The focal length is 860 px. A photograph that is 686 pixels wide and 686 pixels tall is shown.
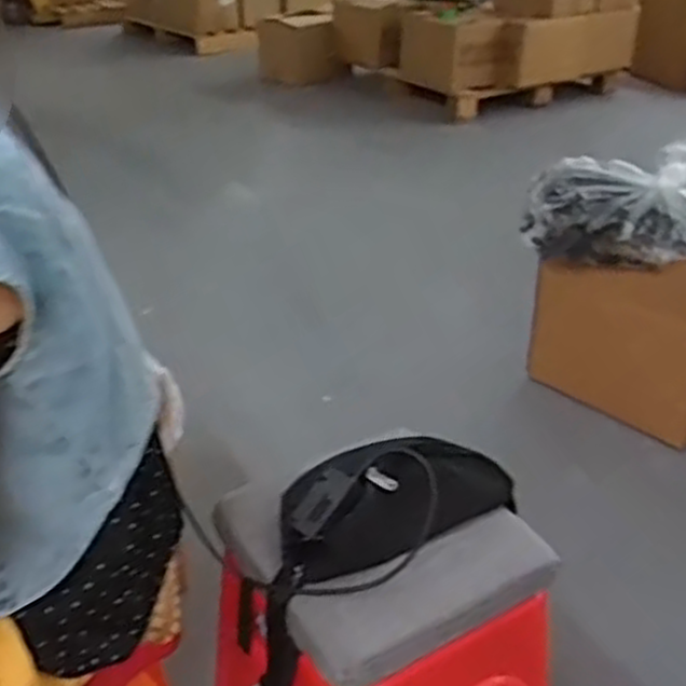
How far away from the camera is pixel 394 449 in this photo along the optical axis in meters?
0.943

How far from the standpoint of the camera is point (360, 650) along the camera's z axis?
0.836 metres

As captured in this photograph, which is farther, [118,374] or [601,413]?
[601,413]

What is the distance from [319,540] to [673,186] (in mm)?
1436

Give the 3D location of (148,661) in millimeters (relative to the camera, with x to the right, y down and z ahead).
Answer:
(-194, 317, 865)

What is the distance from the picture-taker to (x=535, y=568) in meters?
0.886

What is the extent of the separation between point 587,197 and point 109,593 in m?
1.518

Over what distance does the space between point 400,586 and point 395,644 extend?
0.066m

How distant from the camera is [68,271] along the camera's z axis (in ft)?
2.171

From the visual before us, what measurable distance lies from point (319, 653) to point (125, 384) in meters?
0.332

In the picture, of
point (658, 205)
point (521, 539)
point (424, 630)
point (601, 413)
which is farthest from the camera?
point (601, 413)

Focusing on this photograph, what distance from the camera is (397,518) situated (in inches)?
35.55

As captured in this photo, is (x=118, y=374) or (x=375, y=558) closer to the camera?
(x=118, y=374)

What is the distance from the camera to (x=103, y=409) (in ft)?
2.311

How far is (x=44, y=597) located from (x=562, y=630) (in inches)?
38.01

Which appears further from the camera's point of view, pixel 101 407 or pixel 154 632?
pixel 154 632

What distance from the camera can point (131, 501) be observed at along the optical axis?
752mm

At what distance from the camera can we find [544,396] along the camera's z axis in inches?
91.30

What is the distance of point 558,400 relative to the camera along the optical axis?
2283 millimetres

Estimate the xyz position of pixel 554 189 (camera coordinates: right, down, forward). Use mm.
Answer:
(481, -349, 1958)

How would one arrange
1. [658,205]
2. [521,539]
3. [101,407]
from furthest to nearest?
[658,205]
[521,539]
[101,407]

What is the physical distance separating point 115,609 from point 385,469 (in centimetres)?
33.4

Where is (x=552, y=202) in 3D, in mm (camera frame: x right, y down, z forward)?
(480, -322, 1975)
